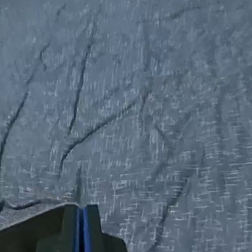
Given the spot at pixel (95, 64) and the spot at pixel (148, 212), return the one closer to the camera. Answer in a sentence. -> Comparing the spot at pixel (95, 64) and the spot at pixel (148, 212), the smaller distance from the camera belongs to the spot at pixel (148, 212).
Compute the norm of the vector from the spot at pixel (95, 64) to the spot at pixel (148, 212). Answer in a sentence. -> The vector from the spot at pixel (95, 64) to the spot at pixel (148, 212) has a length of 279 millimeters.
What is the distance between the camera and the spot at pixel (167, 31)? Answer in a sentence. -> The spot at pixel (167, 31) has a depth from the camera of 501 millimeters.
Estimate the camera's range to the spot at pixel (7, 140). Answer in a sentence. -> The range from the camera to the spot at pixel (7, 140) is 420 millimeters.
Could you estimate how far the spot at pixel (123, 3) is from the camera? Answer in a sentence. -> From the look of it, the spot at pixel (123, 3) is 605 millimeters from the camera.
